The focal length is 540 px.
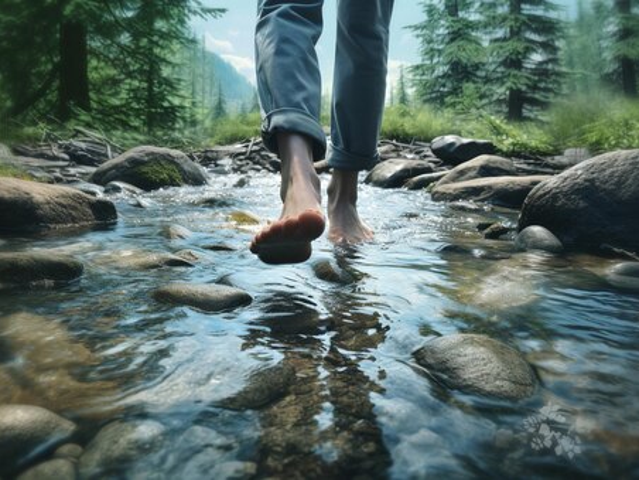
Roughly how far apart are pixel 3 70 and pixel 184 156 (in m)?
4.86

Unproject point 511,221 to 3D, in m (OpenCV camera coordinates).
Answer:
(1.37, -0.13, 3.84)

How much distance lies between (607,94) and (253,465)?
8.09 feet

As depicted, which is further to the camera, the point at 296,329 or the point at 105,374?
the point at 296,329

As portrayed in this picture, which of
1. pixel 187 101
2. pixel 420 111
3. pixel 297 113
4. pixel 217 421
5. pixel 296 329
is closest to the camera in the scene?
pixel 217 421

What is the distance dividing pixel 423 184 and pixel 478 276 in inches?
175

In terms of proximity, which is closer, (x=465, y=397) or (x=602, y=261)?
(x=465, y=397)

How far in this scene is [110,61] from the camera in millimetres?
8670

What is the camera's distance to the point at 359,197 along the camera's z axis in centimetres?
539

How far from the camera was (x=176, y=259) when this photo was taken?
6.96 ft

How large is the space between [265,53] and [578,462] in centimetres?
163

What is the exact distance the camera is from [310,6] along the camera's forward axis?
6.56 ft

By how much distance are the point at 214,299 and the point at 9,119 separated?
4.63 ft

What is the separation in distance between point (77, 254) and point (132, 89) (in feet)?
24.7

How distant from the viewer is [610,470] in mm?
812

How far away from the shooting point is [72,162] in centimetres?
660

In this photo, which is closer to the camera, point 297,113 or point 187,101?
point 297,113

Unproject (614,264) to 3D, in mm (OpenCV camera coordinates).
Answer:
(1296, 106, 2369)

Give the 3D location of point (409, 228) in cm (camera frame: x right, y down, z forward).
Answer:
(56, -7, 334)

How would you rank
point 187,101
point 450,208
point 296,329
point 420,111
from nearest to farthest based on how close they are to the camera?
1. point 296,329
2. point 450,208
3. point 187,101
4. point 420,111

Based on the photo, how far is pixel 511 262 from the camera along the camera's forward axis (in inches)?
94.8

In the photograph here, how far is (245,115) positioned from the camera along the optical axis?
2062 centimetres

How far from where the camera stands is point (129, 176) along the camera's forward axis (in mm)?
5569
